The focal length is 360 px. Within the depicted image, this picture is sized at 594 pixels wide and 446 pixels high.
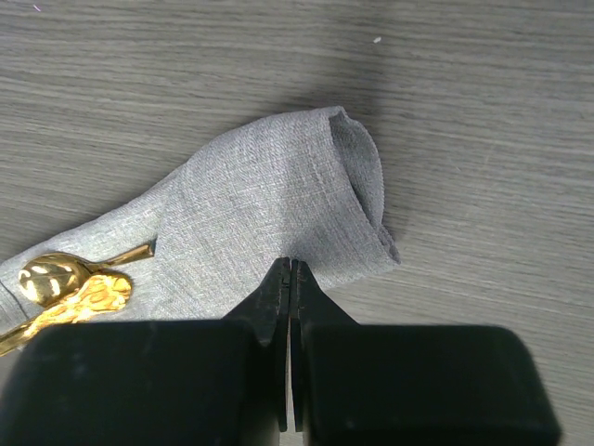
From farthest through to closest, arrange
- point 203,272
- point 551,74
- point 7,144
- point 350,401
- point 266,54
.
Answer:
point 7,144, point 203,272, point 266,54, point 551,74, point 350,401

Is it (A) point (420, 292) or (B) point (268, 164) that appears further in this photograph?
(A) point (420, 292)

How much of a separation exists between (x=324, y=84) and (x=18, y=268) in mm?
216

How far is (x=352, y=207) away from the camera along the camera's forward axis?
5.29 inches

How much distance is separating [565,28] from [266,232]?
0.412 ft

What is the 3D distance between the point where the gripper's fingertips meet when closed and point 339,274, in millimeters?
20

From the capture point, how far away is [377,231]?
0.476 ft

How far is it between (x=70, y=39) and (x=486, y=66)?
0.588 feet

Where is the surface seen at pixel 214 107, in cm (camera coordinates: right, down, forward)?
(-3.8, -5.2, 16.3)

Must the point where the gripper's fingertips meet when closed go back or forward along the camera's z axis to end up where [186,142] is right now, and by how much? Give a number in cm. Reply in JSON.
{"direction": "forward", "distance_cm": 2.5}

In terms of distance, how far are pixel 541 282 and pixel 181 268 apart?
16.4 cm

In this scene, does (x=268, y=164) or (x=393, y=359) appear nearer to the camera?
(x=393, y=359)

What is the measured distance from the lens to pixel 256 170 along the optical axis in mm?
138

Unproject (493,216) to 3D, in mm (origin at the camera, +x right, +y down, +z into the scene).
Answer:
(82, -3, 153)

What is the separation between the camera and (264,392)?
0.059 meters

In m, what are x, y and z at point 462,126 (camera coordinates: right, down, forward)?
(0.064, -0.037, 0.140)

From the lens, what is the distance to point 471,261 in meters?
0.164

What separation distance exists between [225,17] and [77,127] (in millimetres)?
102

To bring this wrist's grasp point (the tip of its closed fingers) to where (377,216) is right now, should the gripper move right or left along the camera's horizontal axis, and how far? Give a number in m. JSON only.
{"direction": "right", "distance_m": 0.034}

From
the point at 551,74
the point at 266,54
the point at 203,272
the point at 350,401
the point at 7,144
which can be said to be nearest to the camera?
the point at 350,401

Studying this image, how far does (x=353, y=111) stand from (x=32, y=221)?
8.39 inches

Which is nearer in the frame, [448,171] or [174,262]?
[448,171]

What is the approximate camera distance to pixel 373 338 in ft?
0.111

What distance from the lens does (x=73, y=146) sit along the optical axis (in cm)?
19.3

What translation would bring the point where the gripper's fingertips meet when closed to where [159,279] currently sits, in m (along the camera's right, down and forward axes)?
(-0.066, 0.010, 0.029)

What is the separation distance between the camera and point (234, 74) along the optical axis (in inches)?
6.06

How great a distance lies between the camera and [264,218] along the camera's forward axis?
0.479 ft
